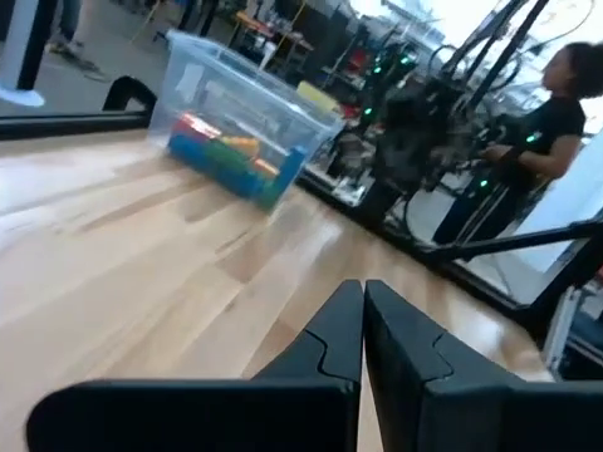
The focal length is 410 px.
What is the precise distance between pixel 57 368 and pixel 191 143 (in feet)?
1.269

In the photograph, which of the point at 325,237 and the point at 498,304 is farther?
the point at 498,304

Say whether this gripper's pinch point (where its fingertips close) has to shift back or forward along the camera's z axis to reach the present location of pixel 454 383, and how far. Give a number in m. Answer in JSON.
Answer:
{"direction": "back", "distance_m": 0.053}

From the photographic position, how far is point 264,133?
0.551 metres

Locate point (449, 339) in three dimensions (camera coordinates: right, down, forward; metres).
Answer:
(0.026, 0.020, 0.070)

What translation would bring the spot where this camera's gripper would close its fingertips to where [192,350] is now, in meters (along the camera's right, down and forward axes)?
(-0.098, 0.073, 0.200)

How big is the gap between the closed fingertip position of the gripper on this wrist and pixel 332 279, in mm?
410

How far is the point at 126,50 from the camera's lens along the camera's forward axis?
4473 mm

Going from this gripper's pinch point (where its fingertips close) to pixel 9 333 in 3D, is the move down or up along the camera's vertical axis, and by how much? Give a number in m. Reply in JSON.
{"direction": "down", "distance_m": 0.044}

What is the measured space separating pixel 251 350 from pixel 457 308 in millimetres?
425

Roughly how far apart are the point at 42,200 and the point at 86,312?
0.451 ft

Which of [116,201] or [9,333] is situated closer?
[9,333]

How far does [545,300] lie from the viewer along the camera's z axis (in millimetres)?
702

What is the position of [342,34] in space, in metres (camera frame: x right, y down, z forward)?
(0.417, -1.933, 4.091)

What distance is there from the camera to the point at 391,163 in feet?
1.755

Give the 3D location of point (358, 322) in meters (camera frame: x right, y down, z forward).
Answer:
(0.011, 0.018, 0.077)

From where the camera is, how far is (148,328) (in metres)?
0.307

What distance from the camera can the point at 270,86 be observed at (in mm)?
678

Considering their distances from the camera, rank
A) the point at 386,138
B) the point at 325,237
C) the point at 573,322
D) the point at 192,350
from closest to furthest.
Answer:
the point at 192,350, the point at 386,138, the point at 325,237, the point at 573,322

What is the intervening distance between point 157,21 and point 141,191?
585.0 cm

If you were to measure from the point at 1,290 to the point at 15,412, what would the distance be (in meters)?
0.092

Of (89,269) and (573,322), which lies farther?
(573,322)

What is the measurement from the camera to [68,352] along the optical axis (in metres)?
0.260

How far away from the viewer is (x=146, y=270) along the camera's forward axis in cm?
35.9

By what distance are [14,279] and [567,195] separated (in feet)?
15.320

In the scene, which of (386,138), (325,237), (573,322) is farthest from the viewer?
(573,322)

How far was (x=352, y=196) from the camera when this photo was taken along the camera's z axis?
792mm
